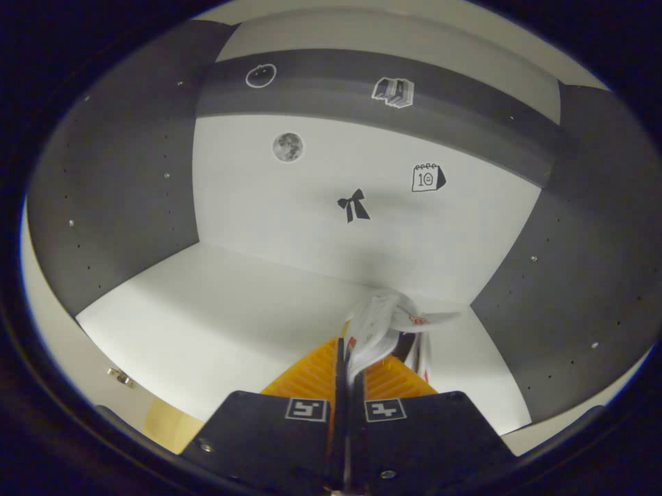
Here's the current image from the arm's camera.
Along the camera's viewing axis, the spot at pixel x=306, y=173 is 25.0 cm out.
From the camera's viewpoint, the closer of the spot at pixel x=294, y=133 and the spot at pixel x=414, y=226 is the spot at pixel x=294, y=133.
The distance between the lens and the spot at pixel x=215, y=352 is 15.5 cm.
The depth at the spot at pixel x=400, y=151 is 21.3 cm.
Of the spot at pixel x=440, y=262 and the spot at pixel x=238, y=361, the one nearer the lens is the spot at pixel x=238, y=361.
Straight-line distance, the spot at pixel x=440, y=262 to the spot at pixel x=238, y=361: 27.9 cm.
